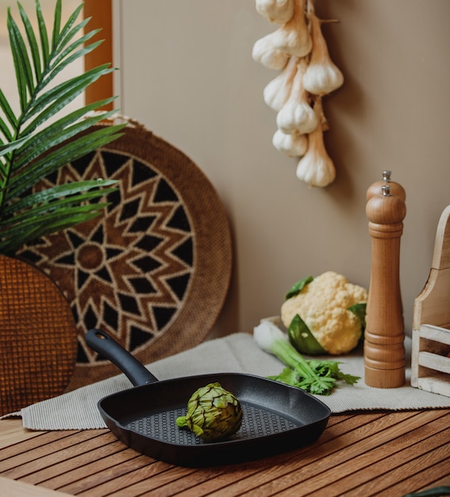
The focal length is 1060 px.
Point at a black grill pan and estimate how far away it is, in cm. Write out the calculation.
Pixel: (169, 401)
Edge pixels: (102, 398), (321, 432)
Span in pixels = sqrt((321 - 102)^2 + (432 - 398)^2) = 222 px
True span: about 29.8 cm
Depth = focal length * true span / span in pixels = 1060 * 29.8 / 222 = 142.3 cm
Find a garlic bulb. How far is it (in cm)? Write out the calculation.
Pixel: (316, 159)
Edge pixels: (316, 186), (318, 98)
Span in pixels = sqrt((318 - 316)^2 + (186 - 98)^2) = 88 px
True span: about 14.2 cm
Depth = focal length * true span / span in pixels = 1060 * 14.2 / 88 = 171.0 cm
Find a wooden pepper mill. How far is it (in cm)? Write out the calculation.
Pixel: (385, 293)
Edge pixels: (383, 387), (386, 182)
Span in pixels = sqrt((386 - 383)^2 + (387 - 182)^2) = 205 px
True span: about 29.2 cm
Depth = focal length * true span / span in pixels = 1060 * 29.2 / 205 = 151.0 cm
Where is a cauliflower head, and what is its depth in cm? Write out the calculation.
Pixel: (328, 311)
Edge pixels: (305, 286), (357, 344)
Span in pixels = sqrt((357 - 305)^2 + (344 - 286)^2) = 78 px
True span: about 12.2 cm
Depth = focal length * true span / span in pixels = 1060 * 12.2 / 78 = 165.8 cm
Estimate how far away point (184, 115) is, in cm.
193.4
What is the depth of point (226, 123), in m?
1.883
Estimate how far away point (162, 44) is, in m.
1.935
